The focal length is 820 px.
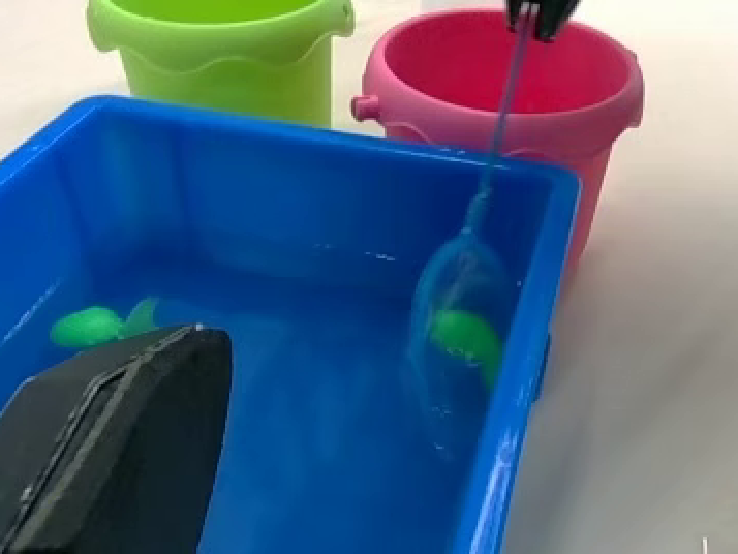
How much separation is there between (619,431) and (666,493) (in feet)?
0.10

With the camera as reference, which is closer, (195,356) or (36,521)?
(36,521)

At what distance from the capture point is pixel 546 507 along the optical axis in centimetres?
26.1

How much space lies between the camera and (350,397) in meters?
0.29

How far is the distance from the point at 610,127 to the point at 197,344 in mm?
239

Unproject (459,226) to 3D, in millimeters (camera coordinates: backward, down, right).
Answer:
(-298, -19, 34)

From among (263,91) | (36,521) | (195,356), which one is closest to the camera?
(36,521)

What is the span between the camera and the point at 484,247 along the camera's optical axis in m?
0.29

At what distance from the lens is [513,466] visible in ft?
0.64

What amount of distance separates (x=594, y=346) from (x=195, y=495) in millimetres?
261

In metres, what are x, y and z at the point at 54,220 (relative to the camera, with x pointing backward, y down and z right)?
(-0.310, -0.020, -0.113)

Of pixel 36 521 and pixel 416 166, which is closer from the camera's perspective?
pixel 36 521

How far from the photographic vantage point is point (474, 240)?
0.957ft

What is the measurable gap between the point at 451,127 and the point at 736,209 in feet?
0.68

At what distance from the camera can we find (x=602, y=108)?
28.5 cm

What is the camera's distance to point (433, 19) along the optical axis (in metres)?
0.34

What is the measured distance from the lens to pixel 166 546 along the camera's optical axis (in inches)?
3.01

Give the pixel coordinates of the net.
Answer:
(459,327)
